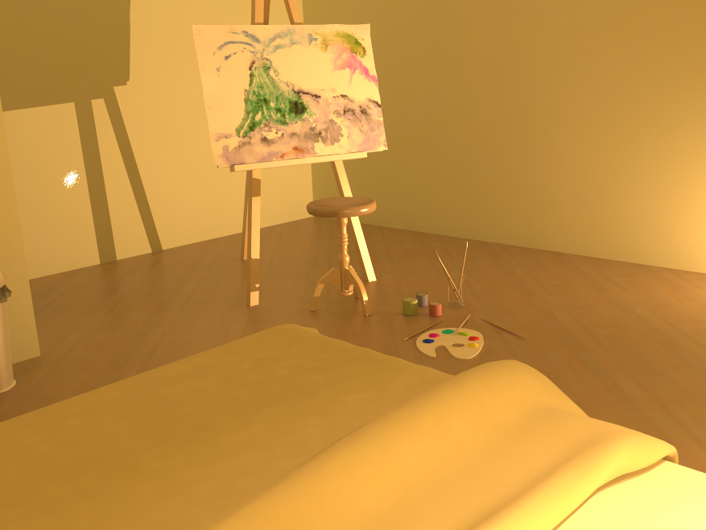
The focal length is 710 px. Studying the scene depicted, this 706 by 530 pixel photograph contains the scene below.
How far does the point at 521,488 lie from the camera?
1257 mm

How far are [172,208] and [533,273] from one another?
261cm

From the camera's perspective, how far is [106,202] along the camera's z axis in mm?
4791

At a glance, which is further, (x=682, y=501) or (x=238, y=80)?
(x=238, y=80)

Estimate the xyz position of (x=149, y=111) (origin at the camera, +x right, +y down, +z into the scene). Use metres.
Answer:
(-1.41, -1.06, 4.92)

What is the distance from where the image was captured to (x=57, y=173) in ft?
14.8

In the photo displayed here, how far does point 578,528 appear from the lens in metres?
1.22

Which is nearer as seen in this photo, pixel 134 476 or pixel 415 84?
pixel 134 476

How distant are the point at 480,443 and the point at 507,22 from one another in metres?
3.72

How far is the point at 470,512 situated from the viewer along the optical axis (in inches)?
47.6

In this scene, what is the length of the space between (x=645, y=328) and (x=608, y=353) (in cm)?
38

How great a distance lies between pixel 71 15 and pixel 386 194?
99.8 inches

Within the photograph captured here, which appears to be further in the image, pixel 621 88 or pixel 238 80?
pixel 621 88

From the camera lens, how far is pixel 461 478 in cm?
132

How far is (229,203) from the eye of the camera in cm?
553

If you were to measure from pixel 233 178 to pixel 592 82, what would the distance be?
8.87 ft

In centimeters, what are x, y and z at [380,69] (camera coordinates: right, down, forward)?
(20, -146, 535)

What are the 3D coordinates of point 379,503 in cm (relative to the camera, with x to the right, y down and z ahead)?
(5, 41, 123)

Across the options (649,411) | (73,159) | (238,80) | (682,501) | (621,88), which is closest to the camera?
(682,501)

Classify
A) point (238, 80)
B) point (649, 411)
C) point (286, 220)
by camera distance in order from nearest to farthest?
point (649, 411), point (238, 80), point (286, 220)

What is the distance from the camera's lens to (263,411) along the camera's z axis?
5.25ft

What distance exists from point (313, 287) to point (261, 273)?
0.50m

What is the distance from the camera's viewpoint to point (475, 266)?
4.38 m
